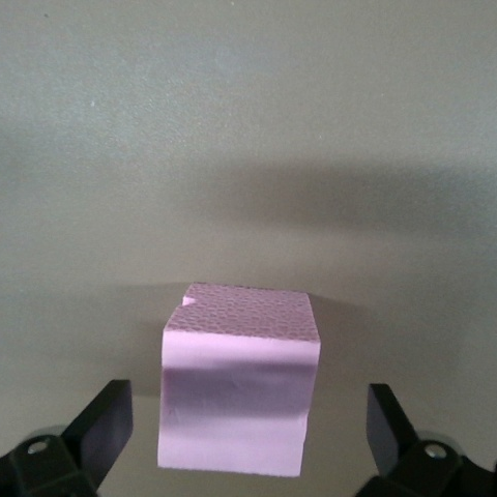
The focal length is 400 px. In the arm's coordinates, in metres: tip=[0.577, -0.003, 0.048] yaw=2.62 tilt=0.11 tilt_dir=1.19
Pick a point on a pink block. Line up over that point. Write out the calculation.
Pink block: at (241, 347)
Going straight down, the gripper lands at: (250, 404)
Offset right in the picture ≈ -0.002 m
Offset up in the picture ≈ 0.028 m
Picture right, in the arm's axes = (cos(yaw), sin(yaw)) = (cos(2.62), sin(2.62)) = (-0.867, 0.498)
Picture up, in the arm's axes = (-sin(yaw), cos(yaw)) = (-0.498, -0.867)
Move = offset right * picture right + offset up * picture up = -0.002 * (-0.867, 0.498) + 0.028 * (-0.498, -0.867) = (-0.012, -0.025) m
New position = tip + move = (0.577, -0.003) + (-0.012, -0.025) = (0.565, -0.028) m
Distance to move = sqrt((-0.012)^2 + (-0.025)^2) = 0.028 m
Lined up to begin with (within 0.02 m)? 0.028 >= 0.02, so no
